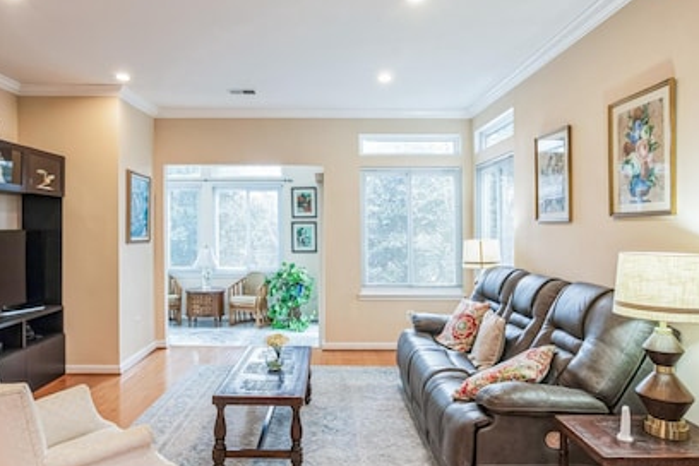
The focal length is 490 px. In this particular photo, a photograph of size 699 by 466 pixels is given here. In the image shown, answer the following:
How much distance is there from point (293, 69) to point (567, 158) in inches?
94.1

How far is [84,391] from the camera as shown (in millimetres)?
2455

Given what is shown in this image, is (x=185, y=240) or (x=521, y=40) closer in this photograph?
(x=521, y=40)

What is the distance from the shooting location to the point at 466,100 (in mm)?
5608

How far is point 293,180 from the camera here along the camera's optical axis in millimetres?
8565

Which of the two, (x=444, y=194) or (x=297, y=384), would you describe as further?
(x=444, y=194)

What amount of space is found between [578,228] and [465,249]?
1595 millimetres

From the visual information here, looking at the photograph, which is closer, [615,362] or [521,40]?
[615,362]

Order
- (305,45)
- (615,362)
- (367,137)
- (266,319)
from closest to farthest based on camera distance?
(615,362), (305,45), (367,137), (266,319)

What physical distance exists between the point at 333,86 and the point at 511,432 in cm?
366

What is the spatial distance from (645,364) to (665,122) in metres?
1.26

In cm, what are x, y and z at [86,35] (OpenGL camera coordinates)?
(-194, 146, -350)

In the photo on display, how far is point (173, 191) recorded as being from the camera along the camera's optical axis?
8.58 meters

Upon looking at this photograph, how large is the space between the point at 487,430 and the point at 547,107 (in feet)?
9.04

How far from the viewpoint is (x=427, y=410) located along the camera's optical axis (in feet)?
10.1

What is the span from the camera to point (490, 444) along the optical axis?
242 cm

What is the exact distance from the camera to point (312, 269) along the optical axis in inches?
335

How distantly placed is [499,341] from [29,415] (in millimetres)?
2979

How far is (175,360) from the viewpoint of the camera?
541 centimetres

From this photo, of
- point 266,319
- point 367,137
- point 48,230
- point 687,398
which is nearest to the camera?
point 687,398

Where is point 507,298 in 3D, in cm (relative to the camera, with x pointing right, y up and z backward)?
(128, -54, -409)

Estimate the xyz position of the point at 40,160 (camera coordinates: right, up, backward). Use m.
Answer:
(-2.86, 0.67, -4.36)

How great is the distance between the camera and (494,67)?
177 inches
